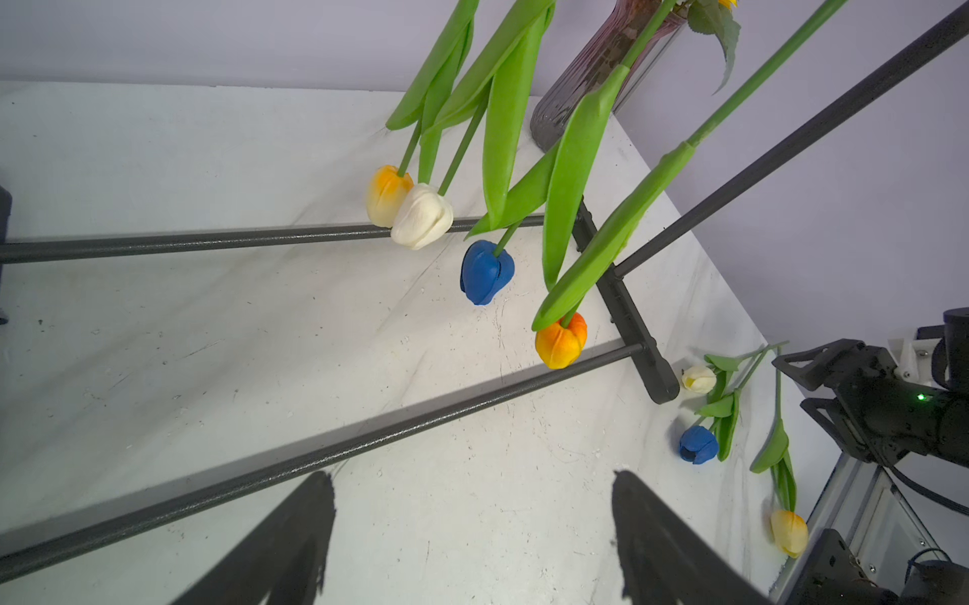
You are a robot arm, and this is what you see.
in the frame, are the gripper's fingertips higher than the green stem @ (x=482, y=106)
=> No.
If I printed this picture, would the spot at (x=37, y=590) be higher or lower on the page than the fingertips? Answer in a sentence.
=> In the picture, the spot at (x=37, y=590) appears lower than the fingertips.
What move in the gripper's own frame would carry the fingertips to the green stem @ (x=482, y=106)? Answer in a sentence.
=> For the jaws to reach the green stem @ (x=482, y=106), they need to travel 0.3 cm right, 9.2 cm up and 15.2 cm forward.
